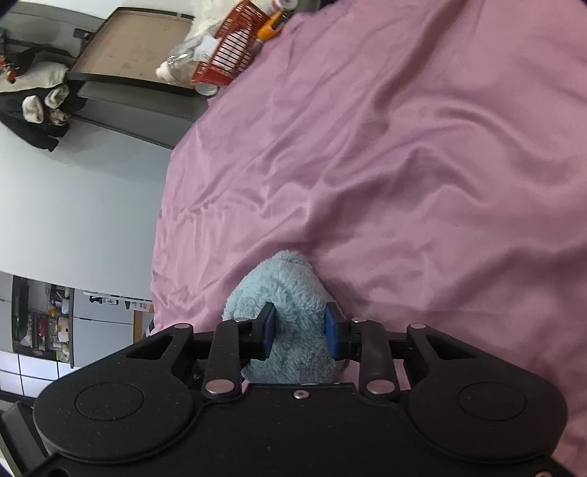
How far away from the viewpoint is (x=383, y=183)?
6.15 inches

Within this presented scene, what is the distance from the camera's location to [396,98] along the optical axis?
16.1 cm

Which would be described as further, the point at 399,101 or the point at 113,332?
the point at 113,332

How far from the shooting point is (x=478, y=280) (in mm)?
114

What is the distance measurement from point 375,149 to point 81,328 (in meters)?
2.723

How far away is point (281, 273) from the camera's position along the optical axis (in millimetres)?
146

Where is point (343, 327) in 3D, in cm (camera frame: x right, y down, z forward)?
(1.6, 3.3, 10.1)

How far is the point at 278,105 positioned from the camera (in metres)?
0.280

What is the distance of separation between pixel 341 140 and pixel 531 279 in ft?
0.501

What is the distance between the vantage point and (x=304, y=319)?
0.130 metres

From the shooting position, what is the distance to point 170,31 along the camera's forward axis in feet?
1.972

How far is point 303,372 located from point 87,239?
148.7 centimetres

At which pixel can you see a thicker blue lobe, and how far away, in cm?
(286,294), 13.8 cm

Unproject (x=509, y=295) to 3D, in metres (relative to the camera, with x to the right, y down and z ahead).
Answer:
(0.100, 0.026, 0.101)

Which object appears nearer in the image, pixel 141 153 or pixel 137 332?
pixel 141 153

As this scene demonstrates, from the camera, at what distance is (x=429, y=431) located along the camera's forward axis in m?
0.039

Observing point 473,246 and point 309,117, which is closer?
point 473,246

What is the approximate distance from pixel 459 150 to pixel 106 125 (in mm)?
1706
